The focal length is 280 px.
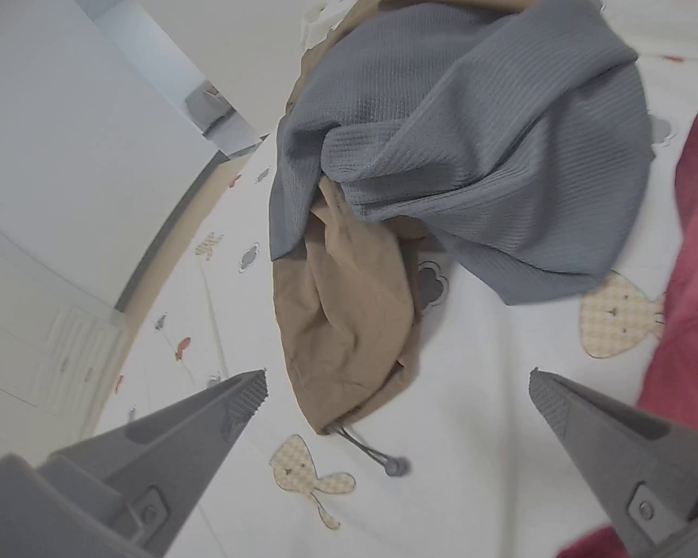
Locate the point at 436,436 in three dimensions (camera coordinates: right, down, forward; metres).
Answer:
(0.052, 0.103, 0.165)

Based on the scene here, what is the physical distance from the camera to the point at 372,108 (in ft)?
0.431

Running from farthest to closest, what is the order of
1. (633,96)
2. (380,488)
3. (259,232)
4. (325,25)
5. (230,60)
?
(230,60)
(325,25)
(259,232)
(380,488)
(633,96)

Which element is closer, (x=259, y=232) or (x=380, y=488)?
(x=380, y=488)

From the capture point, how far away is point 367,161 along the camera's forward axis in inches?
5.15

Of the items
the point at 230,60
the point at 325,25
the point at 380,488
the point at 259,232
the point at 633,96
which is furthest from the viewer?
the point at 230,60

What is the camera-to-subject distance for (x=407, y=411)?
18.4 centimetres

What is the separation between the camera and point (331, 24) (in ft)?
1.906

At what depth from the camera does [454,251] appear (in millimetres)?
164

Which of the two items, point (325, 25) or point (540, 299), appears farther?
point (325, 25)

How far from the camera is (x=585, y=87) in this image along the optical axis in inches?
3.40

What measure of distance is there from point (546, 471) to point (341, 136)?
0.718 feet

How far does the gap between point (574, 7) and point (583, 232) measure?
0.149 m

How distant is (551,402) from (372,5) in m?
0.273

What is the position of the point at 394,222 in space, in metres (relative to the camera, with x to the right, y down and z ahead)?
(0.027, -0.034, 0.165)

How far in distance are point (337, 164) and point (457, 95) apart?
7.1 cm

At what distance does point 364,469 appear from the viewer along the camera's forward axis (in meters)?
0.181

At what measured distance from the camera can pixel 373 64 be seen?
137 millimetres

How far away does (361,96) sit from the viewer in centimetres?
13.3

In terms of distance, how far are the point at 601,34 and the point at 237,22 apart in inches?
57.15

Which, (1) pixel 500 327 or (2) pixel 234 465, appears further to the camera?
(2) pixel 234 465

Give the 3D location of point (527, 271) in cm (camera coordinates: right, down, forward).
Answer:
(10.9, -0.2, 15.2)

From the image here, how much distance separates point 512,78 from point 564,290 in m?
0.130
